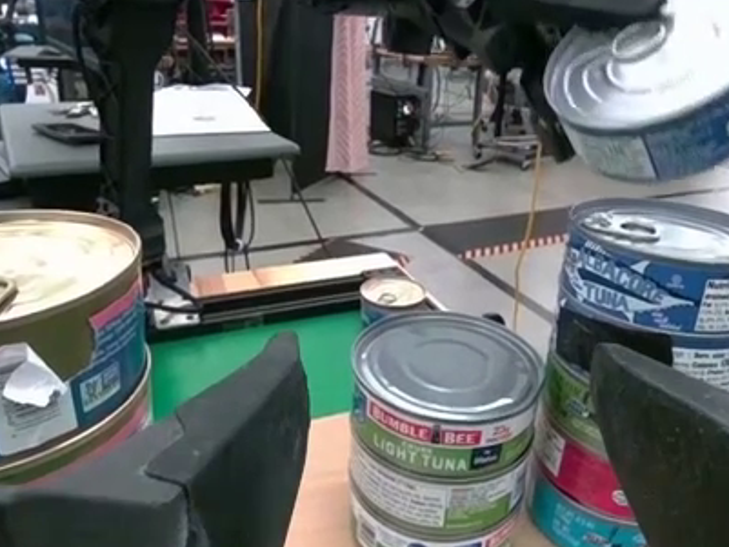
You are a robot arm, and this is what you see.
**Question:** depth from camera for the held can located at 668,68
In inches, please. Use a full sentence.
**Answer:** The held can located at 668,68 sits 8.4in from the camera.

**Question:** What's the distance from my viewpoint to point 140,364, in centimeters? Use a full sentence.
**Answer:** From where the picture was taken, point 140,364 is about 19.0cm away.

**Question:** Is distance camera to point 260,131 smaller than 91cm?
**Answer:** No.

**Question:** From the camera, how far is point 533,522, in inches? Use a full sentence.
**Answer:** The camera sees point 533,522 at a depth of 11.7in.

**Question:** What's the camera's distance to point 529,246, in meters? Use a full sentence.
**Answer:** The depth of point 529,246 is 3.277m.

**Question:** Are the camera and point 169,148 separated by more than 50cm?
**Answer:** Yes.

